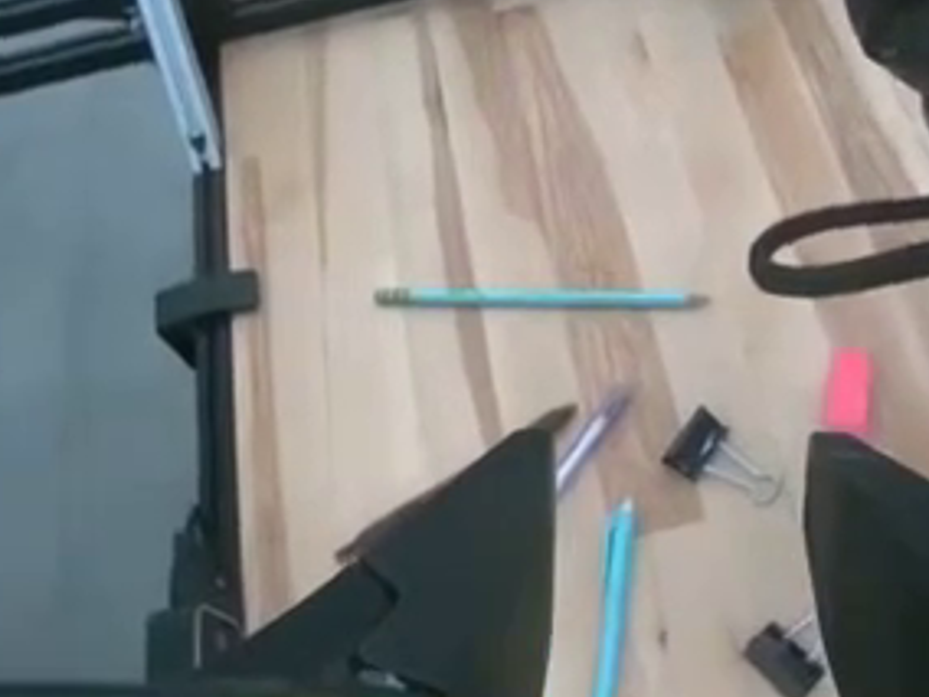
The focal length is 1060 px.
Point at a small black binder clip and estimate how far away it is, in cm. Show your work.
Pixel: (698, 459)
Endpoints: (682, 433), (755, 503)
Apparent size = √((755 − 682)² + (503 − 433)²) = 101 px
Actual size ≈ 5.0 cm
Depth = focal length × actual size / apparent size = 1060 × 5.0 / 101 = 52.5 cm
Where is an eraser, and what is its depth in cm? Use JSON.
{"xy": [852, 407], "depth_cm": 53.8}
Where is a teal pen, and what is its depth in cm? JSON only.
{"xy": [626, 512], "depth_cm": 52.5}
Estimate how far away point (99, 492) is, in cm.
151.3
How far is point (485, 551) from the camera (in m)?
0.076
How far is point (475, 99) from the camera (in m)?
0.677
